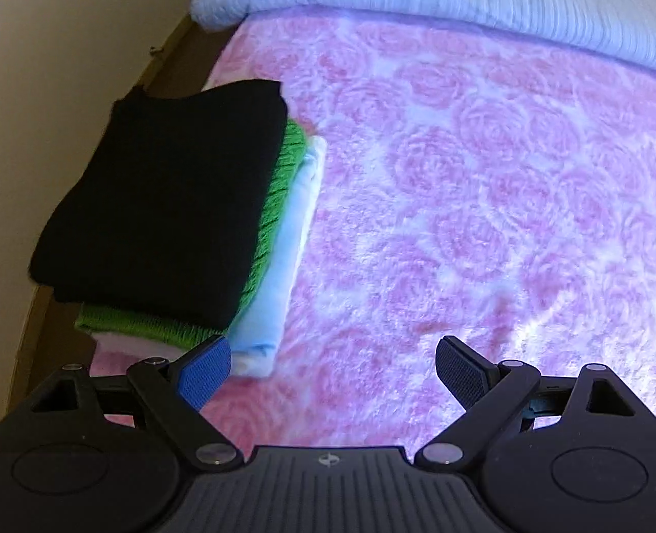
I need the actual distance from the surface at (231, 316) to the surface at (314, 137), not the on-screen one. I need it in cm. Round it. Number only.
32

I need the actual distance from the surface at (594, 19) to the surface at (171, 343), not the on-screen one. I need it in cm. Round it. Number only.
93

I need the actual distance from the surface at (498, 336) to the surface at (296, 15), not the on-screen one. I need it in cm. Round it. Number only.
71

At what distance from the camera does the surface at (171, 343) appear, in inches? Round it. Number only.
12

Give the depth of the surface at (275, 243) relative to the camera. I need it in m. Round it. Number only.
0.36

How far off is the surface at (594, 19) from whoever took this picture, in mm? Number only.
527

